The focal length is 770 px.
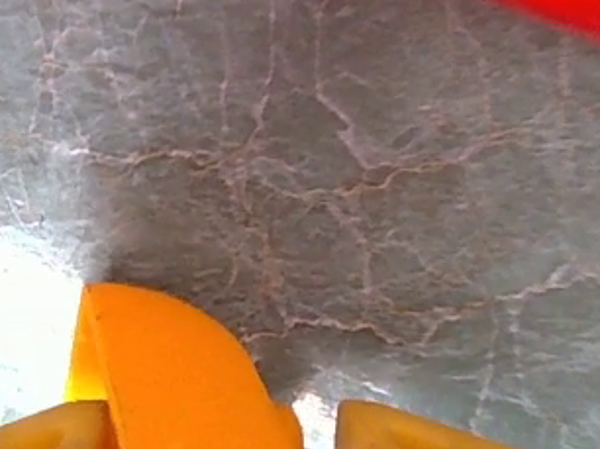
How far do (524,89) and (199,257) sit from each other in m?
0.049

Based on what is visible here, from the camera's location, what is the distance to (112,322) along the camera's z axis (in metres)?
0.097

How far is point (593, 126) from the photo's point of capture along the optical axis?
0.103 m

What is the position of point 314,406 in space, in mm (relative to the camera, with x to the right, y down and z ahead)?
(2, 26, 116)

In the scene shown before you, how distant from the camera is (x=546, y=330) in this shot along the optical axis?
0.112m

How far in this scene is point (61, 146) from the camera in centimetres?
10.3

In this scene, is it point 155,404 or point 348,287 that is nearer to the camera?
point 155,404

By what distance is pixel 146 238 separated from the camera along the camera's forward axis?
107mm

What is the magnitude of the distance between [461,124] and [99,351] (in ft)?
0.180

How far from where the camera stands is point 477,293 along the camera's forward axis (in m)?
0.110

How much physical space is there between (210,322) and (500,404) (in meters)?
0.045

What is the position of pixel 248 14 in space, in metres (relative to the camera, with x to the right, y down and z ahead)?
(-0.007, -0.027, 0.098)

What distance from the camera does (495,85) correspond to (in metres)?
0.101

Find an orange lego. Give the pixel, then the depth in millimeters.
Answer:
[173,412], 81 millimeters

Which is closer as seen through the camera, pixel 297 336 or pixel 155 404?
pixel 155 404

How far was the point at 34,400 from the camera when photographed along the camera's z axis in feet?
0.378

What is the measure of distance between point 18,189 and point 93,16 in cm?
2.7
